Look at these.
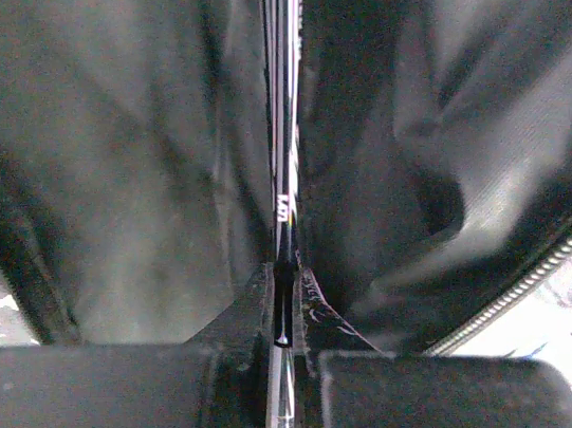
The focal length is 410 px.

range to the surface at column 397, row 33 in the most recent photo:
20.5 cm.
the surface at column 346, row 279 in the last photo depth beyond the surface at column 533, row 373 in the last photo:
20.5 cm.
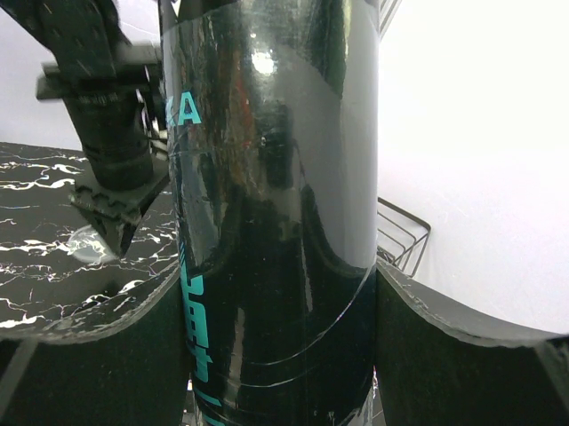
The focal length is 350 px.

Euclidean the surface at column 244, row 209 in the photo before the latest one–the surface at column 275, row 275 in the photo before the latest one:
8.2 cm.
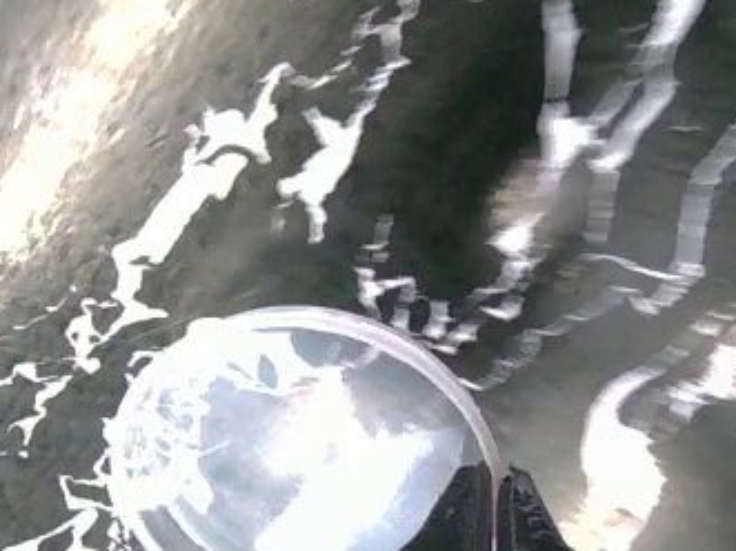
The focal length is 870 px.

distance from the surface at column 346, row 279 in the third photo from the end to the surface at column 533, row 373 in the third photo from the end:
20.8 cm.
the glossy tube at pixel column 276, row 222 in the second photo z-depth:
8.9 cm.
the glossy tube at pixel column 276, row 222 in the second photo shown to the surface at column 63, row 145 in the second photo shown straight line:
64.6 cm.
